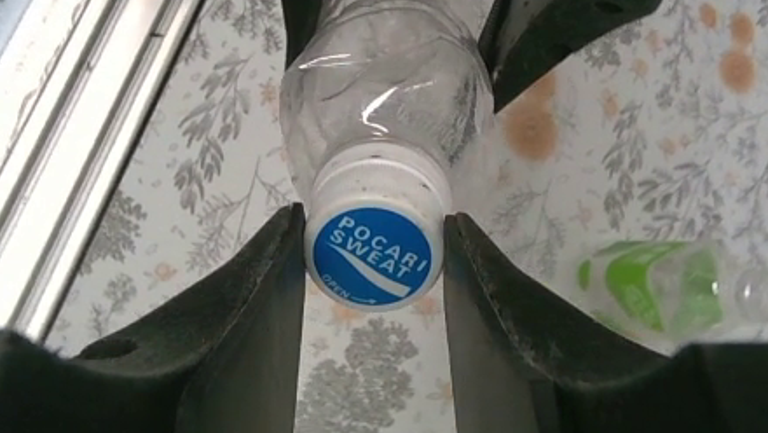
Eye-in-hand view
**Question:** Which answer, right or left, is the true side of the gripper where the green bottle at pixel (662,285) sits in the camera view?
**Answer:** right

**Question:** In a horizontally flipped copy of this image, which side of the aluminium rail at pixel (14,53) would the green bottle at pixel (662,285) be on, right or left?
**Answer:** left

